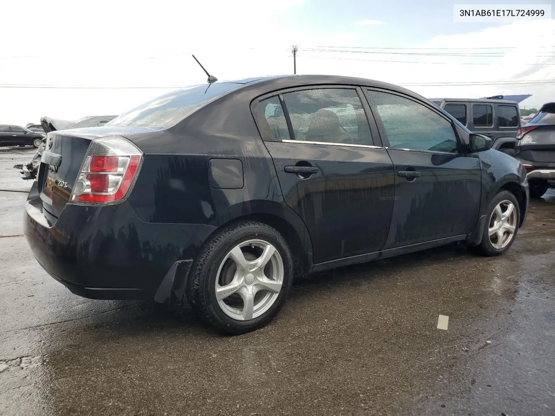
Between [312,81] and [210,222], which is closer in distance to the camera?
[210,222]

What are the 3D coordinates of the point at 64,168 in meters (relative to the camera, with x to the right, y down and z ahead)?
(-1.25, -0.23, 2.66)

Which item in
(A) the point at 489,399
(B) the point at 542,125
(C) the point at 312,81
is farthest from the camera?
(B) the point at 542,125

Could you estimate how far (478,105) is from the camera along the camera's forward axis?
9.40 m

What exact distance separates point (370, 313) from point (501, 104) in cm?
843

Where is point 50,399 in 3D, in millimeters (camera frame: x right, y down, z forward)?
(-1110, 937, 2217)

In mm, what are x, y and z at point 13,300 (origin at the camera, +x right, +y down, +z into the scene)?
(-2021, 712, 3479)

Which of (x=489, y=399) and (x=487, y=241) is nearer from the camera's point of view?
(x=489, y=399)

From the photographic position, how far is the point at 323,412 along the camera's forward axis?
83.3 inches

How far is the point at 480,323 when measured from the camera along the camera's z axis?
302 cm

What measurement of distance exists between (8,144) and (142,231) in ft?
105

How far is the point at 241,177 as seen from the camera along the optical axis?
2729 millimetres

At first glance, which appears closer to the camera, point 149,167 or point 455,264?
point 149,167

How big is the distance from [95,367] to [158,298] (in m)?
0.49

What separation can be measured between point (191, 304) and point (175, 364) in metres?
0.35

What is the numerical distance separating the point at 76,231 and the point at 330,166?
164 cm

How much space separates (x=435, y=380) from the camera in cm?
236

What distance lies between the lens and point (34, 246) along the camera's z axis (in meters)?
2.75

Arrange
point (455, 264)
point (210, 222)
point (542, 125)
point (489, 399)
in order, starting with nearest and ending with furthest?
1. point (489, 399)
2. point (210, 222)
3. point (455, 264)
4. point (542, 125)

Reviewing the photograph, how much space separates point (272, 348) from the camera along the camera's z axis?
2.71 meters

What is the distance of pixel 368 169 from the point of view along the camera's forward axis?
3.29m

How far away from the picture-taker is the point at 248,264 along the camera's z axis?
2805 mm

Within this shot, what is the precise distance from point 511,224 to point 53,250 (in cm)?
414
